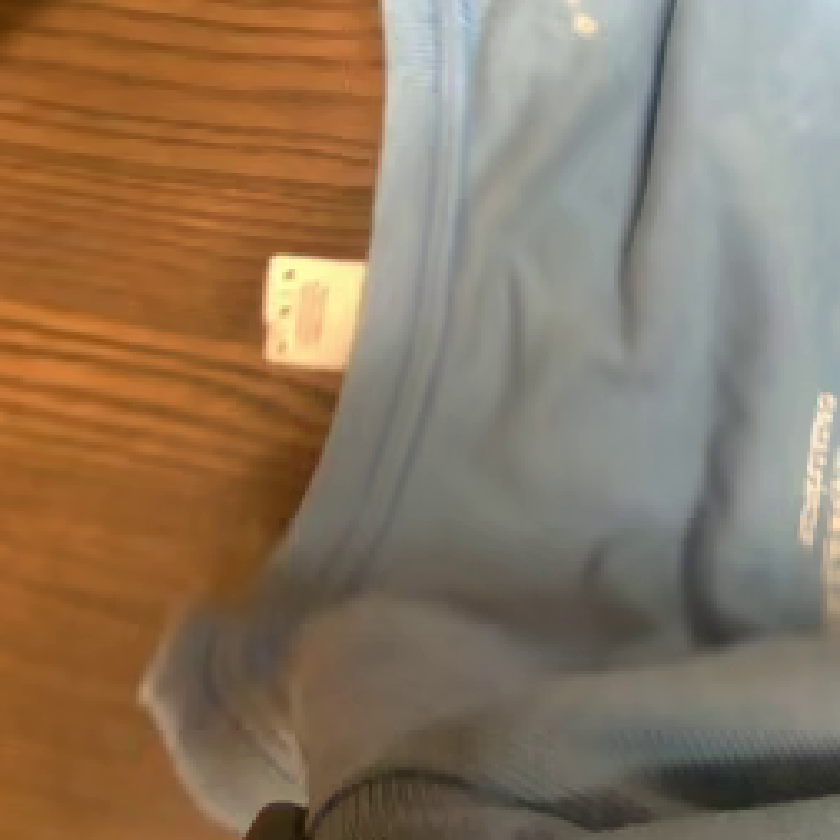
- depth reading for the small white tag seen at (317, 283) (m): 0.262
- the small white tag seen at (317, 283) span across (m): 0.023
